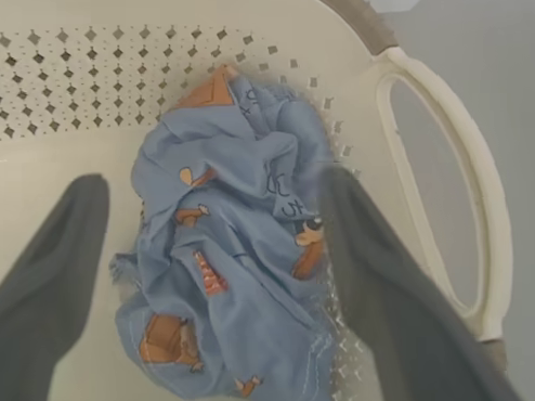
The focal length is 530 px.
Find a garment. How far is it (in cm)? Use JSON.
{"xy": [222, 320], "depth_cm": 23.1}
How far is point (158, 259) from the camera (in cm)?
24.0
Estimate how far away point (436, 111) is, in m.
0.197
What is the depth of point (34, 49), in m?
0.242
